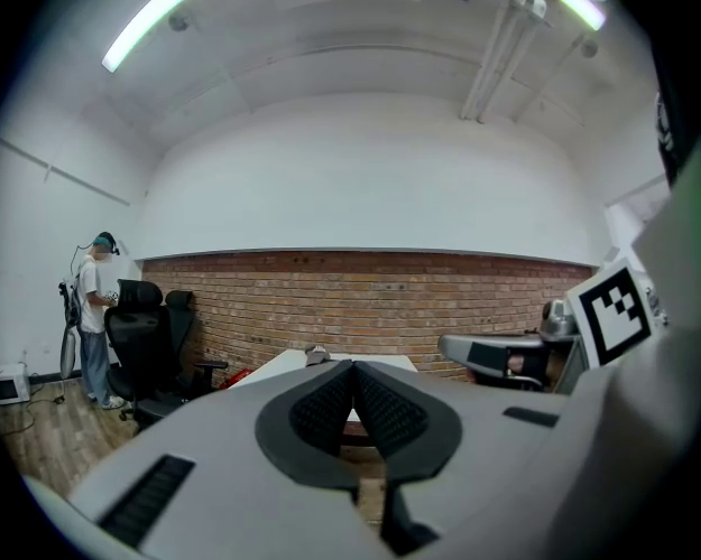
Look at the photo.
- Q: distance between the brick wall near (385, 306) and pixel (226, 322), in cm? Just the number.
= 124
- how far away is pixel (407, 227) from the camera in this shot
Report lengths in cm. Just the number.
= 97
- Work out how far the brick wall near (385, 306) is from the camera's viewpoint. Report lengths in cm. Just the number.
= 107
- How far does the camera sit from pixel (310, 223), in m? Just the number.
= 1.02
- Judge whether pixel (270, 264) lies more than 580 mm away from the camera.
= Yes
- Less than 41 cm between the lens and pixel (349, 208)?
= No
